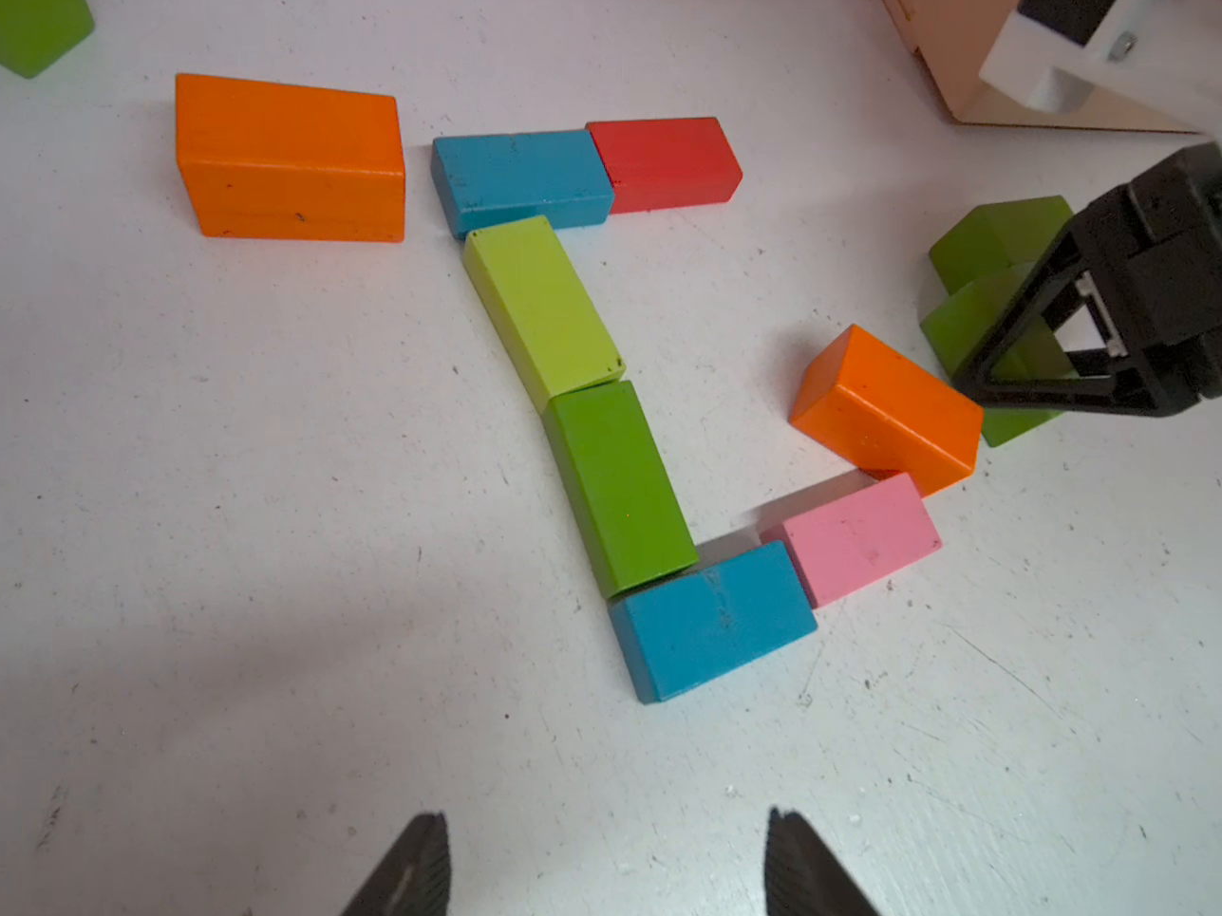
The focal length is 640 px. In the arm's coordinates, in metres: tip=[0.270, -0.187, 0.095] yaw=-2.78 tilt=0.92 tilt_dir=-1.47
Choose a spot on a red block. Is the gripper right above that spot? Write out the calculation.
Red block: pixel (663, 164)
Where the gripper would land: (501, 821)
Offset right in the image ≈ 0.044 m
Offset up in the image ≈ 0.212 m
Image right, in the arm's axes = (cos(yaw), sin(yaw)) = (cos(-2.78), sin(-2.78)) = (-0.935, -0.354)
Image up, in the arm's axes = (-sin(yaw), cos(yaw)) = (0.354, -0.935)
Move = offset right · image right + offset up · image up = 0.044 · (-0.935, -0.354) + 0.212 · (0.354, -0.935) = (0.034, -0.214) m
Goal = tip + move = (0.270, -0.187) + (0.034, -0.214) = (0.304, -0.401) m
Length of the move = √(0.034² + (-0.214)²) = 0.217 m
Lined up (within 0.02 m)? 0.217 ≥ 0.02, so no
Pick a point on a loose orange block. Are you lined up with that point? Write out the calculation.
Loose orange block: pixel (288, 155)
Where the gripper would land: (501, 821)
Offset right in the image ≈ -0.077 m
Offset up in the image ≈ 0.162 m
Image right, in the arm's axes = (cos(yaw), sin(yaw)) = (cos(-2.78), sin(-2.78)) = (-0.935, -0.354)
Image up, in the arm's axes = (-sin(yaw), cos(yaw)) = (0.354, -0.935)
Move = offset right · image right + offset up · image up = -0.077 · (-0.935, -0.354) + 0.162 · (0.354, -0.935) = (0.129, -0.124) m
Goal = tip + move = (0.270, -0.187) + (0.129, -0.124) = (0.399, -0.311) m
Length of the move = √(0.129² + (-0.124)²) = 0.179 m
Lined up (within 0.02 m)? 0.179 ≥ 0.02, so no
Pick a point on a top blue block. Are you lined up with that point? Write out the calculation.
Top blue block: pixel (520, 178)
Where the gripper would land: (501, 821)
Offset right in the image ≈ -0.010 m, ignoring height (the point only appears right of the landing spot because of the viewpoint)
Offset up in the image ≈ 0.190 m
Image right, in the arm's axes = (cos(yaw), sin(yaw)) = (cos(-2.78), sin(-2.78)) = (-0.935, -0.354)
Image up, in the arm's axes = (-sin(yaw), cos(yaw)) = (0.354, -0.935)
Move = offset right · image right + offset up · image up = -0.010 · (-0.935, -0.354) + 0.190 · (0.354, -0.935) = (0.077, -0.174) m
Goal = tip + move = (0.270, -0.187) + (0.077, -0.174) = (0.347, -0.361) m
Length of the move = √(0.077² + (-0.174)²) = 0.190 m
Lined up (within 0.02 m)? 0.190 ≥ 0.02, so no
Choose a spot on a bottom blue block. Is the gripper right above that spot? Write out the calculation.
Bottom blue block: pixel (715, 620)
Where the gripper would land: (501, 821)
Offset right in the image ≈ 0.058 m
Offset up in the image ≈ 0.051 m
Image right, in the arm's axes = (cos(yaw), sin(yaw)) = (cos(-2.78), sin(-2.78)) = (-0.935, -0.354)
Image up, in the arm's axes = (-sin(yaw), cos(yaw)) = (0.354, -0.935)
Move = offset right · image right + offset up · image up = 0.058 · (-0.935, -0.354) + 0.051 · (0.354, -0.935) = (-0.036, -0.068) m
Goal = tip + move = (0.270, -0.187) + (-0.036, -0.068) = (0.234, -0.255) m
Length of the move = √((-0.036)² + (-0.068)²) = 0.077 m
Lined up (within 0.02 m)? 0.077 ≥ 0.02, so no
